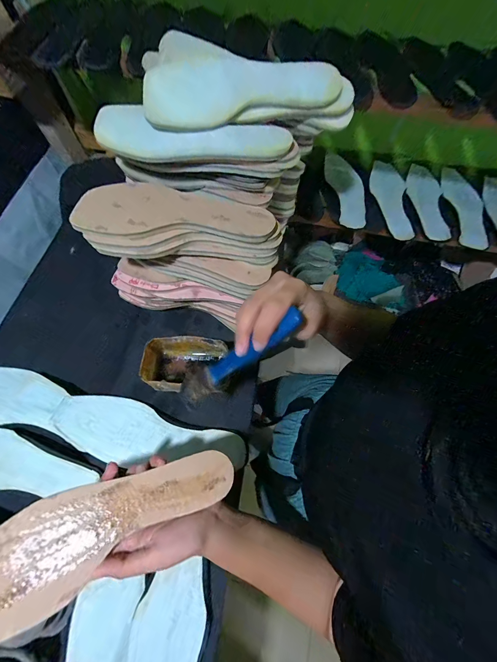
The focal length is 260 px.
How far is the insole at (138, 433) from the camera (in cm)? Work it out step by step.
Edges: (54, 413), (244, 465)
Real size: about 29.0 cm
Apparent size = sqrt((244 - 54)^2 + (465 - 413)^2) = 197 px
Depth = focal length * real size / apparent size = 260 * 29.0 / 197 = 38.3 cm
